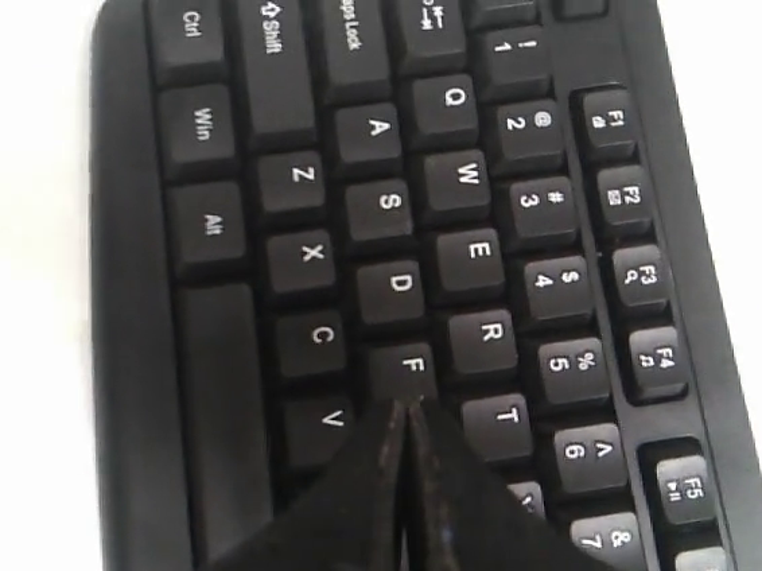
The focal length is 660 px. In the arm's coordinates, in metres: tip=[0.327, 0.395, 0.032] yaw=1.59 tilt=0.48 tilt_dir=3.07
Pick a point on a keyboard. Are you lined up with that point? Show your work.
Keyboard: pixel (364, 201)
Spot straight below the gripper: (397, 464)
Error right in the image ≈ -0.009 m
Error up in the image ≈ 0.058 m
Image right, in the arm's axes = (cos(yaw), sin(yaw)) = (cos(1.59), sin(1.59)) = (-0.019, 1.000)
Image up, in the arm's axes = (-sin(yaw), cos(yaw)) = (-1.000, -0.019)
Move = error right × image right + error up × image up = -0.009 × (-0.019, 1.000) + 0.058 × (-1.000, -0.019) = (-0.058, -0.010) m
Target = tip + move = (0.327, 0.395) + (-0.058, -0.010) = (0.269, 0.385) m
Length of the move = √((-0.058)² + (-0.010)²) = 0.059 m
Lined up (within 0.02 m)? 0.059 ≥ 0.02, so no
